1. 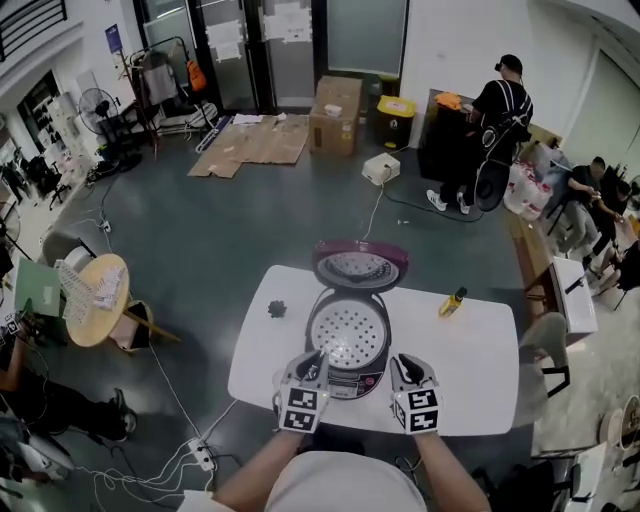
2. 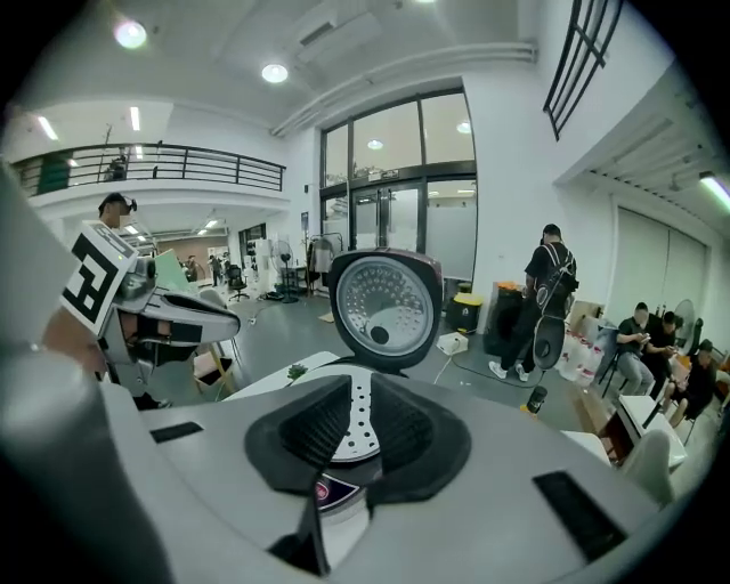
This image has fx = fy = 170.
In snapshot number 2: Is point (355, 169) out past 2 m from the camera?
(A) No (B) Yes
B

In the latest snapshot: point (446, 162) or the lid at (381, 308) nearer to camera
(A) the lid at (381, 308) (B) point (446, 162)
A

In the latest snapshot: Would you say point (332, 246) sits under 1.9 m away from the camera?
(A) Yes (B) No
B

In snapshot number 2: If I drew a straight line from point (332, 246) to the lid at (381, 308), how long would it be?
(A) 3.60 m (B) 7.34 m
A

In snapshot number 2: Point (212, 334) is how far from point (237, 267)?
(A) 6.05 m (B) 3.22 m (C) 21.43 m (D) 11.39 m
A

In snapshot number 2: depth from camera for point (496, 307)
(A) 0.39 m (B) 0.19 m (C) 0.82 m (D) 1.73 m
D

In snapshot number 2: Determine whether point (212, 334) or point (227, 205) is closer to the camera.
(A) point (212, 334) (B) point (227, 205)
A

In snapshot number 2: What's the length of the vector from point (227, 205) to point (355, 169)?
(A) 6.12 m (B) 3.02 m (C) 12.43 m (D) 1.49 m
B

